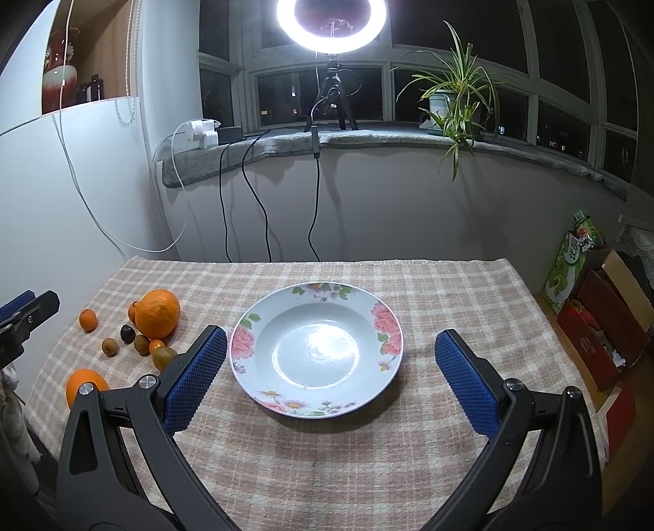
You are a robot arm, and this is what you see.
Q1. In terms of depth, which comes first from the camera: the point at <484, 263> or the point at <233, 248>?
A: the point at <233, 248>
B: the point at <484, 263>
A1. B: the point at <484, 263>

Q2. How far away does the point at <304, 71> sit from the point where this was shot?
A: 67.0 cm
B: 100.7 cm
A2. B: 100.7 cm

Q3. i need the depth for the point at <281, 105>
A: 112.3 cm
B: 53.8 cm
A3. A: 112.3 cm

